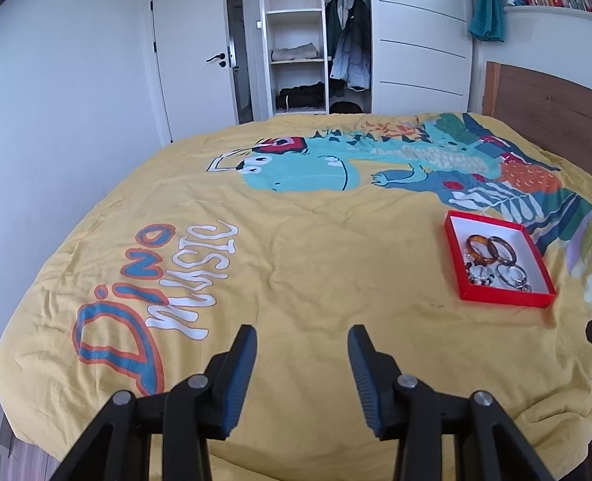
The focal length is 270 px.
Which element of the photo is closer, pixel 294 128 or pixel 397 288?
pixel 397 288

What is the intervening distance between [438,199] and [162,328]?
63.5 cm

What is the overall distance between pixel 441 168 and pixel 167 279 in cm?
80.6

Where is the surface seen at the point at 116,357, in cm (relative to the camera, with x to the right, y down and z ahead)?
(-25.9, 16.0, 28.7)

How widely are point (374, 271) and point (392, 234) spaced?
0.377ft

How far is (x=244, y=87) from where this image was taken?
1805 mm

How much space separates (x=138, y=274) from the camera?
42.7cm

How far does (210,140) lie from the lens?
1.14 metres

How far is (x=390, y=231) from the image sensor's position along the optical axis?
50.0cm

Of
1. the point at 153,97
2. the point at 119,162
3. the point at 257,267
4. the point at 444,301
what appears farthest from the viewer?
the point at 153,97

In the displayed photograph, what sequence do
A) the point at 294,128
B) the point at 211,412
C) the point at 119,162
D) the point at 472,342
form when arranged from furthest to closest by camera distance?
1. the point at 119,162
2. the point at 294,128
3. the point at 472,342
4. the point at 211,412

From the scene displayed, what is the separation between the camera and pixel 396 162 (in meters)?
0.76

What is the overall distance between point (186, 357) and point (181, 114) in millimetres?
2313

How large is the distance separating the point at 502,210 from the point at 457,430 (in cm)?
69.5

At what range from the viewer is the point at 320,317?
1.159 ft

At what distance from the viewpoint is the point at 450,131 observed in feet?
3.37

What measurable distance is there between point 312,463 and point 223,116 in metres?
2.15

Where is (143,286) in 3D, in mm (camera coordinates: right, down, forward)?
(-267, 75, 402)

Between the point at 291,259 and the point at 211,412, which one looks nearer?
the point at 211,412

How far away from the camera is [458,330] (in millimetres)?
307

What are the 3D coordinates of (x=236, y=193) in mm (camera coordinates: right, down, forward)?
(-150, -121, 650)

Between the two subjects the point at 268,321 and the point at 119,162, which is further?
the point at 119,162

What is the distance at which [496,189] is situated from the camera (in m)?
0.62
